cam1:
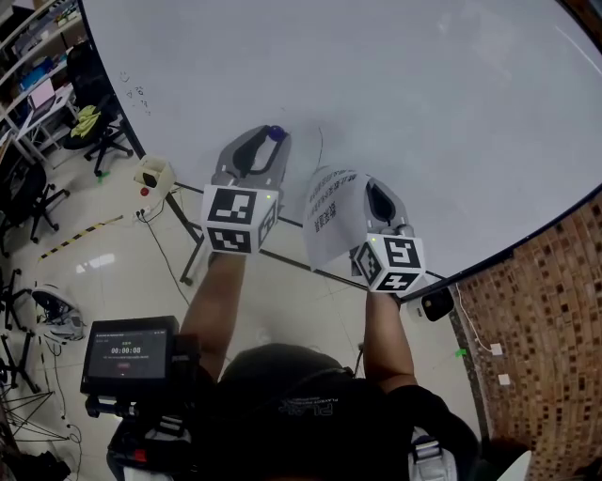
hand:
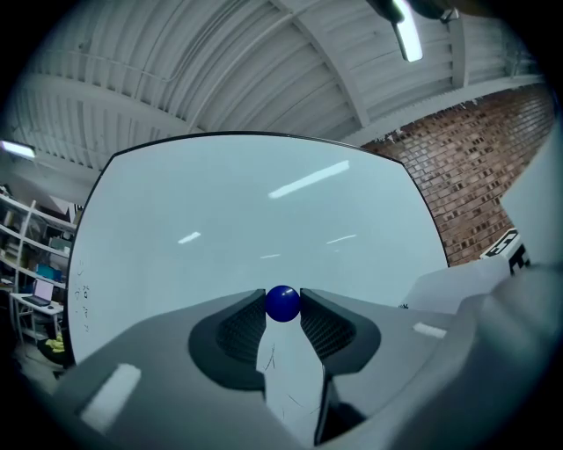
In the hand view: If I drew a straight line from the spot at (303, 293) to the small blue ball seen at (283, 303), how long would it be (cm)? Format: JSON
{"value_cm": 1.8}
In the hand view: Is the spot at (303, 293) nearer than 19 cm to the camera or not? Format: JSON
{"value": true}
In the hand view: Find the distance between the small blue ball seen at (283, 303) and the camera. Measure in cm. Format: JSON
{"value_cm": 9.9}
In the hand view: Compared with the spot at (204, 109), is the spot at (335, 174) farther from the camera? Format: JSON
{"value": false}
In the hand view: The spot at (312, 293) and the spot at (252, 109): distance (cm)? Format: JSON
{"value_cm": 184.8}
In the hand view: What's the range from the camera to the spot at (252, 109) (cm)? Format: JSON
{"value_cm": 125.4}
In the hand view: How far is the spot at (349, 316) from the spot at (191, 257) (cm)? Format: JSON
{"value_cm": 26.2}
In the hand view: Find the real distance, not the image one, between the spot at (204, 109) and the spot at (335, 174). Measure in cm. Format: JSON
{"value_cm": 179.2}
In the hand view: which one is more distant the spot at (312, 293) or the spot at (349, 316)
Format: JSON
{"value": "spot at (312, 293)"}
